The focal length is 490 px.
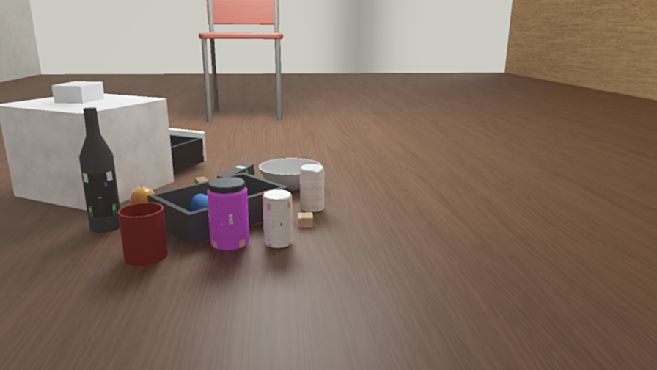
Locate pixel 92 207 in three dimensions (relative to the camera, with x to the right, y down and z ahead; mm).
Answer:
(-572, 54, 1196)

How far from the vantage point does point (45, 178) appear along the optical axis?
4.587ft

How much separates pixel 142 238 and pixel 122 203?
443mm

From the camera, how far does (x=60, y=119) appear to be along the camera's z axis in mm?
1308

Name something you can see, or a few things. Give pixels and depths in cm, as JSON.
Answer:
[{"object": "mug", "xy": [143, 233], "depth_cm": 102.7}, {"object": "jar", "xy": [228, 213], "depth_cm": 108.7}, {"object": "can", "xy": [312, 188], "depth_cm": 132.9}, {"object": "block", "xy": [305, 220], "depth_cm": 124.8}]

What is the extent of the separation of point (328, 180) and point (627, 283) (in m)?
0.917

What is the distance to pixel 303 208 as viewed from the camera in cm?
135.7

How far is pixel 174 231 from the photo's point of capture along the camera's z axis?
1.196 meters

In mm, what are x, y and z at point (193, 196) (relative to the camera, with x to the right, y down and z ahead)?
(-367, 31, 1343)

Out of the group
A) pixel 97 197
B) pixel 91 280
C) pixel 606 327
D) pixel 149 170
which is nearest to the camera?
pixel 606 327

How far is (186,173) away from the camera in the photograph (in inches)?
67.57

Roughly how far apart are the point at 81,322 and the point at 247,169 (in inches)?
33.76

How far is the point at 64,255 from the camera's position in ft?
3.592

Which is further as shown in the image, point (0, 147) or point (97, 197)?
point (0, 147)

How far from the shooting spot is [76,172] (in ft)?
4.397

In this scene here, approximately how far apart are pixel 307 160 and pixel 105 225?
2.177ft

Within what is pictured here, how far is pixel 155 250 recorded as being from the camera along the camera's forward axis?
1051mm

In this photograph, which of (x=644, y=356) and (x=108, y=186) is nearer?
(x=644, y=356)
